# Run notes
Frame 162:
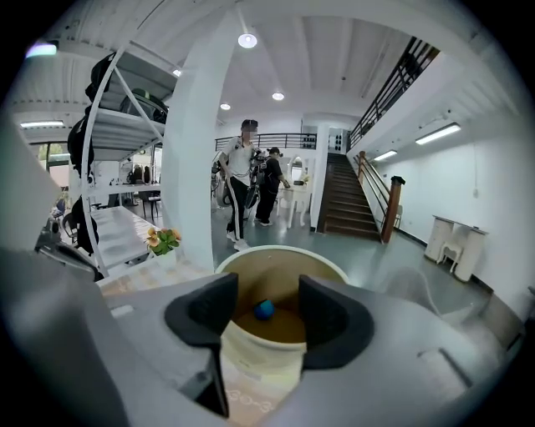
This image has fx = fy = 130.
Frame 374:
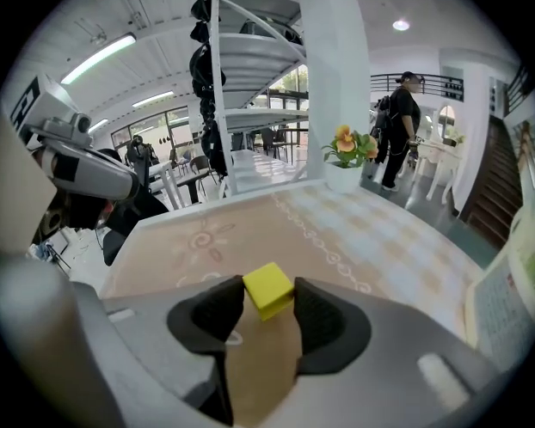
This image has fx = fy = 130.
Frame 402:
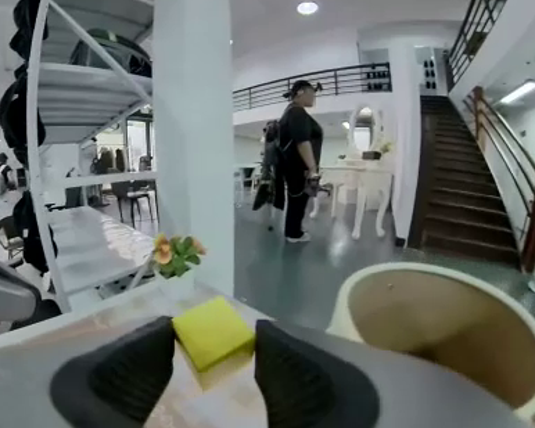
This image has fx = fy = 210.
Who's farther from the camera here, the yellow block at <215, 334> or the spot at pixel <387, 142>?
the spot at pixel <387, 142>
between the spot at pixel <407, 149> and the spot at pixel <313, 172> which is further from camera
the spot at pixel <407, 149>
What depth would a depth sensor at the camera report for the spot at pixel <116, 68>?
approx. 55 centimetres
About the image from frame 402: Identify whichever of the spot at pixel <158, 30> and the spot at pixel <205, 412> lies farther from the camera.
the spot at pixel <158, 30>
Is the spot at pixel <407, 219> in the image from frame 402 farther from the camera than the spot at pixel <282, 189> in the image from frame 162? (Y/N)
N
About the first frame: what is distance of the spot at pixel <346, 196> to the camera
approx. 296 centimetres
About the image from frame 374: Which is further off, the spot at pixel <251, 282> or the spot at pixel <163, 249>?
the spot at pixel <163, 249>
